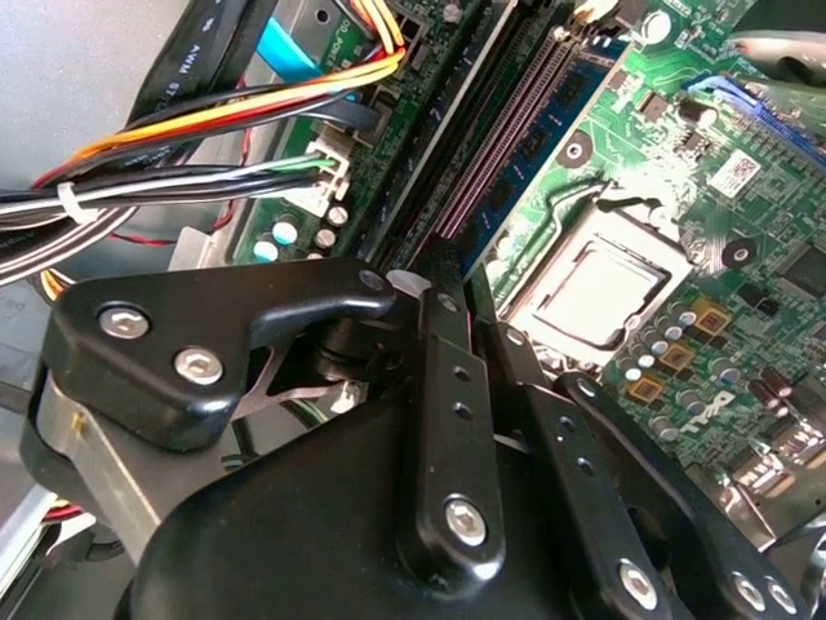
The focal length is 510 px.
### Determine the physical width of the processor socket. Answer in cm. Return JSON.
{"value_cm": 5.4}

